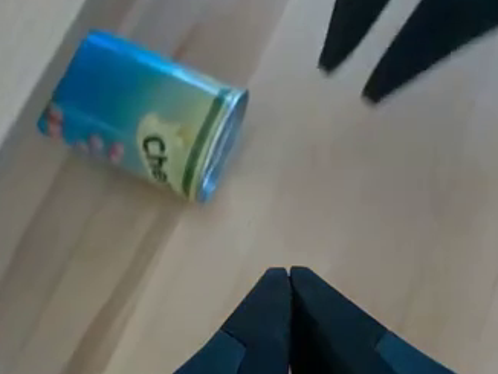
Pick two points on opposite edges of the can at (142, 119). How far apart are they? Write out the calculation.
Real size ≈ 6.1 cm
Endpoints: (122, 167), (168, 60)
Size in the image = sqrt((168 - 122)^2 + (167 - 60)^2) = 116 px
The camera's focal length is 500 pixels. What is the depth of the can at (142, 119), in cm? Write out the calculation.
Distance = focal length * real size / size in the image = 500 * 6.1 / 116 = 26.3 cm
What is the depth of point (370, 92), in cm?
21.8
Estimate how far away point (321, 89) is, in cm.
32.0
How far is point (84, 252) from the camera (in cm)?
29.0
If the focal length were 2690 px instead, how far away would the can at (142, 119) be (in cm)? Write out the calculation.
Distance = focal length * real size / size in the image = 2690 * 6.1 / 116 = 141.5 cm
